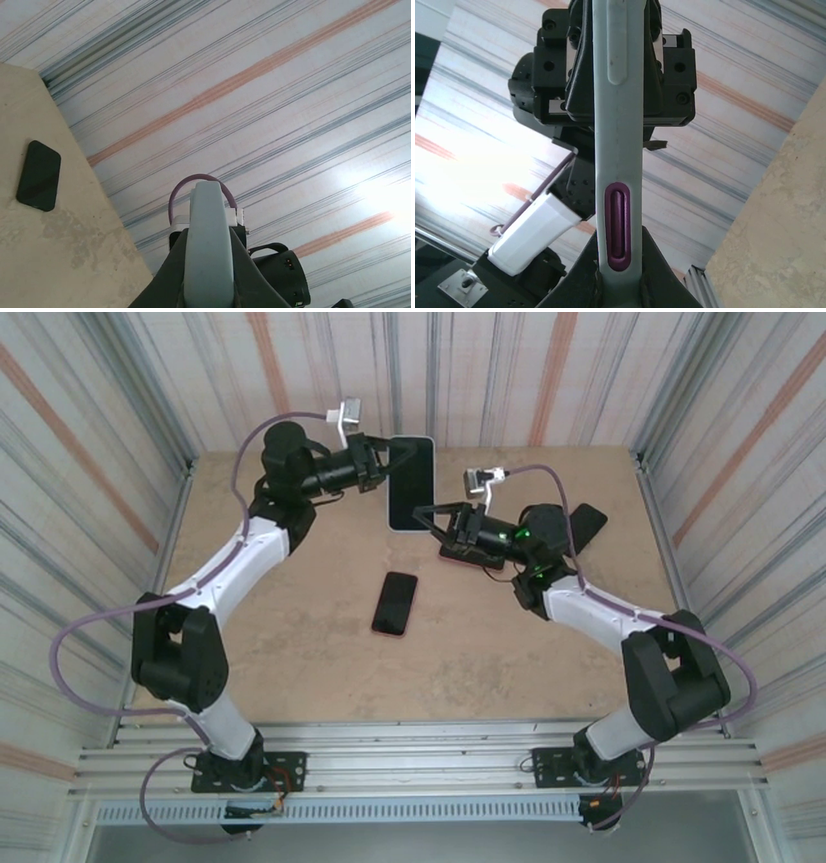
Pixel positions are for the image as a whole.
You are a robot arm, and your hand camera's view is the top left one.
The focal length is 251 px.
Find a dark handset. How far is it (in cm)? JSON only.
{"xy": [38, 175], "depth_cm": 49.9}
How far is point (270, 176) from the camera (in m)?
0.712
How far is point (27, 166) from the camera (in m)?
0.486
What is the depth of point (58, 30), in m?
0.554
